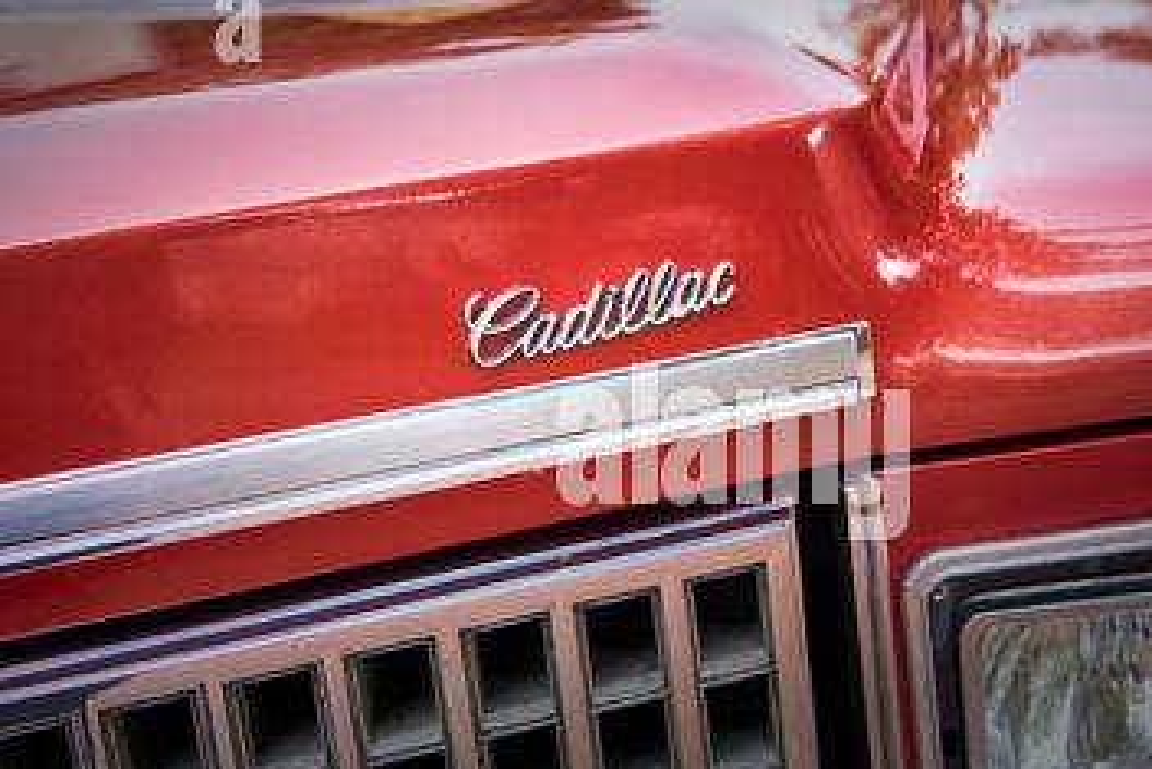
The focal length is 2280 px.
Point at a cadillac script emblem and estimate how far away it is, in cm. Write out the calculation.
Location: (594, 315)
Opposite edges: (469, 338), (734, 283)
Size in pixels = sqrt((734 - 469)^2 + (338 - 283)^2) = 271 px
Physical size ≈ 8.9 cm
Depth = focal length * physical size / size in pixels = 2280 * 8.9 / 271 = 74.9 cm
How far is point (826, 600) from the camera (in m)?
0.801
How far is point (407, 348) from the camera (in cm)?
74.0
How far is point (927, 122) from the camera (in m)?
0.785
